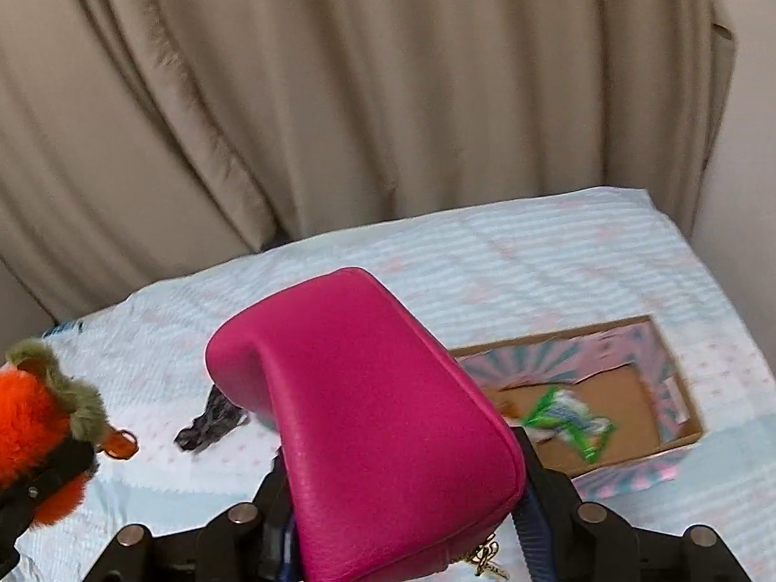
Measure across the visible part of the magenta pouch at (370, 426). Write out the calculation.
Real size: about 5.0 cm
Edges: (283, 465), (473, 380)
Size in pixels = sqrt((473 - 283)^2 + (465 - 380)^2) = 208 px
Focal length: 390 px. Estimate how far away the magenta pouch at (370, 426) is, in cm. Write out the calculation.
Depth = focal length * real size / size in pixels = 390 * 5.0 / 208 = 9.4 cm
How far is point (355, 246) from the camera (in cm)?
70.5
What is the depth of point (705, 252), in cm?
74.5
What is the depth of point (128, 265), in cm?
88.6
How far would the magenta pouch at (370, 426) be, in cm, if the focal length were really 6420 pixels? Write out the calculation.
Depth = focal length * real size / size in pixels = 6420 * 5.0 / 208 = 154.3 cm
